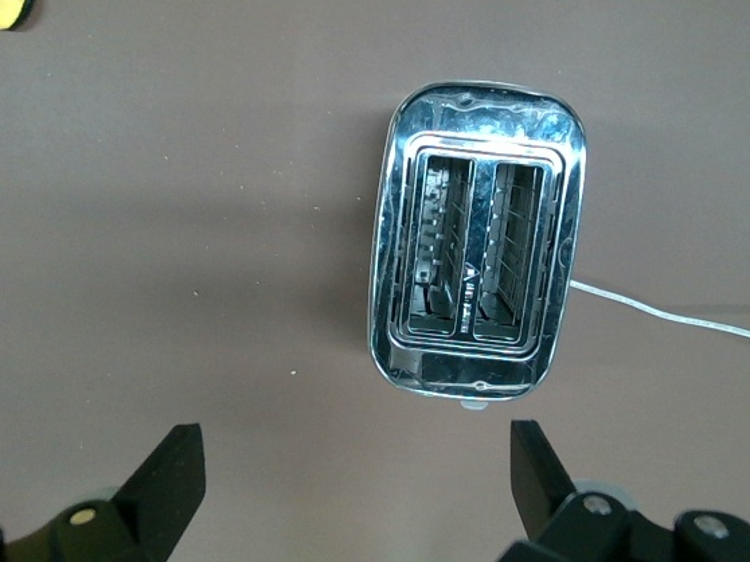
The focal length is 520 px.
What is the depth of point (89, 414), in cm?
62.6
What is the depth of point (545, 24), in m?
0.541
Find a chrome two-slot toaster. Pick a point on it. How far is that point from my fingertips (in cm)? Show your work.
Where the fingertips would meet: pixel (357, 430), depth ≈ 16.4 cm
Chrome two-slot toaster: pixel (477, 252), depth ≈ 40.0 cm
Ahead = object depth - fingertip depth = 40.0 - 16.4 = 23.6 cm
Right of the fingertips ≈ 7.7 cm
Down from the fingertips ≈ -5.2 cm
Distance = √(ahead² + right² + down²) = √(23.6² + 7.7² + (-5.2)²) = 25.4 cm
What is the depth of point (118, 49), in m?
0.557
